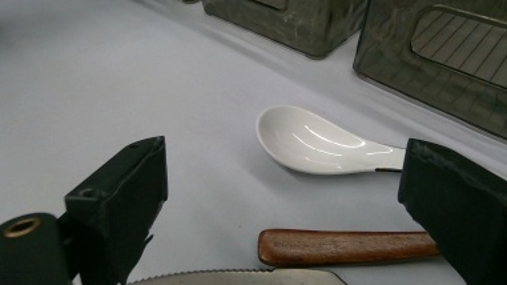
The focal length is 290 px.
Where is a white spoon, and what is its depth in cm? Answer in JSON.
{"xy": [306, 143], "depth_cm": 16.6}
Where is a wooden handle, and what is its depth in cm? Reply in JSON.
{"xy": [290, 247], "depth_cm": 13.0}
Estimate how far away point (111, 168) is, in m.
0.073
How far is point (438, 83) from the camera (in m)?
0.174
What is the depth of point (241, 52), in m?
0.248
